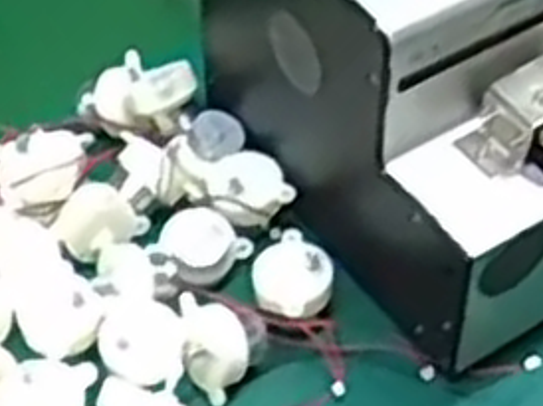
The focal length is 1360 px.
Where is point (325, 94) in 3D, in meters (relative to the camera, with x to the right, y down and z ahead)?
(0.021, -0.042, 0.525)

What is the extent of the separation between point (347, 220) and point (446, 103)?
6.5 centimetres

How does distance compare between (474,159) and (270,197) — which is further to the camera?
(270,197)

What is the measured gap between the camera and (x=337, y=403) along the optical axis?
0.534 metres

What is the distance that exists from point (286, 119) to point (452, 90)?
0.081 meters

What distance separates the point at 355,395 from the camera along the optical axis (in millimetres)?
537

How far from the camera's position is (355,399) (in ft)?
1.759

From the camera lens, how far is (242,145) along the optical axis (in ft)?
1.949

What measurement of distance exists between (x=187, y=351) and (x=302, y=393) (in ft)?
0.158

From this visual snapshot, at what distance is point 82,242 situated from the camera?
0.572 meters

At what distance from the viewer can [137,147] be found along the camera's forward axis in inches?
23.02

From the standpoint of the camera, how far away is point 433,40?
0.481 meters

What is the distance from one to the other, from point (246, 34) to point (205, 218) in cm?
7.8

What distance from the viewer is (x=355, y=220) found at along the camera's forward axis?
55.0 cm

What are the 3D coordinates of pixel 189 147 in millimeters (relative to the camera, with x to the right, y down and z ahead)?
(-36, -24, 596)

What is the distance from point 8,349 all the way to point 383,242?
15.2cm

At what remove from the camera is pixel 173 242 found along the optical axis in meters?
0.564

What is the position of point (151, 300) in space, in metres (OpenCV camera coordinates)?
(-0.047, 0.038, 0.542)

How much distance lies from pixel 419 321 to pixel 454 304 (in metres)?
0.033
